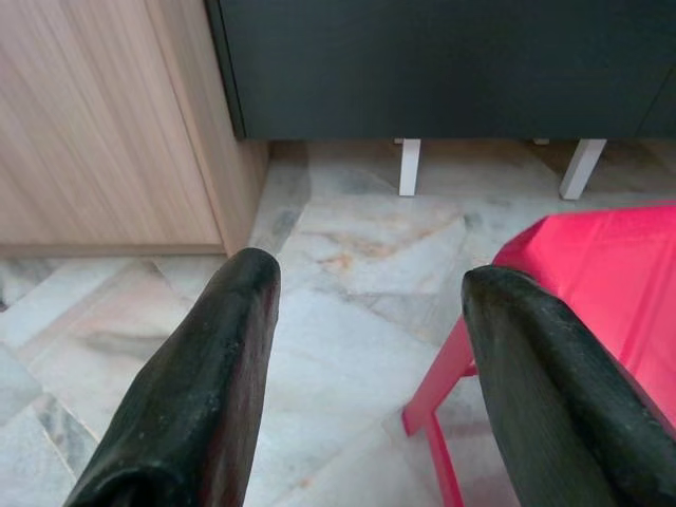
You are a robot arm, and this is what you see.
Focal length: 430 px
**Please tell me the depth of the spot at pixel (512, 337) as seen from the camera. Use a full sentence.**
Measured from the camera, the spot at pixel (512, 337) is 7.6 cm away.

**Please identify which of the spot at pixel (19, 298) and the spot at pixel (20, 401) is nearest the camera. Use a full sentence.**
Of the spot at pixel (20, 401) and the spot at pixel (19, 298), the one nearer the lens is the spot at pixel (20, 401).

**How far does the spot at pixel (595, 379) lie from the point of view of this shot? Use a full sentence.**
The scene depth at the spot at pixel (595, 379) is 6.0 cm.

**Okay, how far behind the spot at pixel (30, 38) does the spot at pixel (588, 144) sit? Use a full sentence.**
Behind the spot at pixel (30, 38), at a greater camera distance, sits the spot at pixel (588, 144), by 36.1 cm.

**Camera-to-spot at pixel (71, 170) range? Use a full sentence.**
By my estimate, the spot at pixel (71, 170) is 71.1 cm from the camera.

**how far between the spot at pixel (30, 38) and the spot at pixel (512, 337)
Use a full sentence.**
The straight-line distance between the spot at pixel (30, 38) and the spot at pixel (512, 337) is 71.4 cm.

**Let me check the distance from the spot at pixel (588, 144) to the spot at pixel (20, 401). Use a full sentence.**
As the crow flies, the spot at pixel (588, 144) to the spot at pixel (20, 401) is 118.2 cm.

